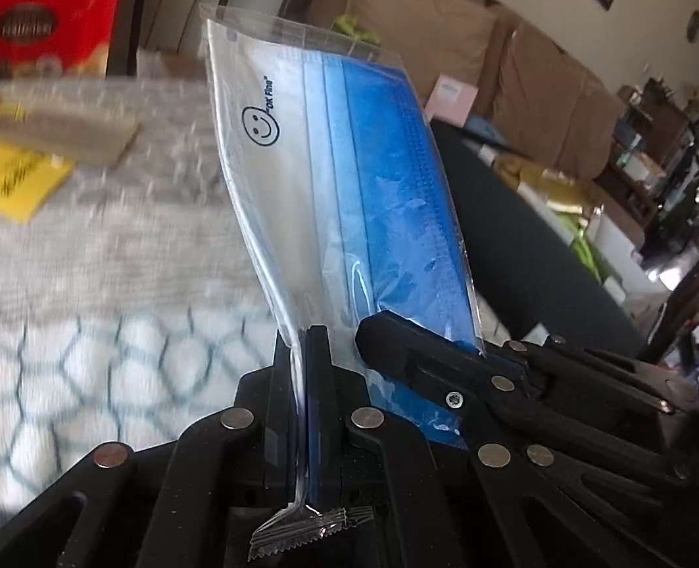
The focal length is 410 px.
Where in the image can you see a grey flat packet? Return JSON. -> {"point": [67, 127]}
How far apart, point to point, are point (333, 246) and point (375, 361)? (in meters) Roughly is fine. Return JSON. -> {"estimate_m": 0.04}
